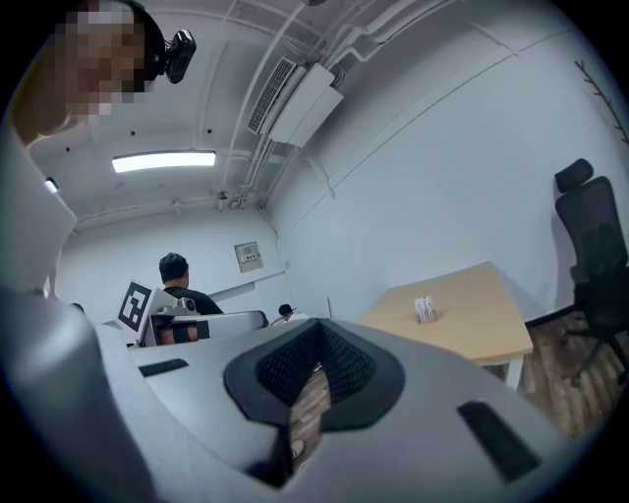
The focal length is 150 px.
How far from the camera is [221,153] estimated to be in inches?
70.14

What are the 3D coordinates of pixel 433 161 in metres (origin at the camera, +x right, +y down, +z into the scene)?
(0.991, -0.745, 0.960)

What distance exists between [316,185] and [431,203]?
1.468 metres

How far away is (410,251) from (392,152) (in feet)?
3.187

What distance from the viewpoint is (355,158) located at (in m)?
1.508

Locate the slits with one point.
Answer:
(310, 383)

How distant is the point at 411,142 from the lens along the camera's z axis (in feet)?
3.445

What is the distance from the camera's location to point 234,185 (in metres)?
2.492

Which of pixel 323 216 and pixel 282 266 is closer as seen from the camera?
pixel 323 216

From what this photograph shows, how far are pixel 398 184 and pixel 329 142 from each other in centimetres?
112.8

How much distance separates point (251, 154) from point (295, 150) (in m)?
0.708

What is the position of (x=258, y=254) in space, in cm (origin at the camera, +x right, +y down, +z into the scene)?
(-115.7, 11.9, 281.9)

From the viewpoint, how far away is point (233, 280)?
94.65 inches

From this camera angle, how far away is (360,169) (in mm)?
1498

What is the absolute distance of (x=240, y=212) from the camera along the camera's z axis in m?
2.875

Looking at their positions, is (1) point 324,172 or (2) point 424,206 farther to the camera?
(1) point 324,172

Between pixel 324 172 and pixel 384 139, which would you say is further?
pixel 324 172

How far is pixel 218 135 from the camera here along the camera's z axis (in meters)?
1.542
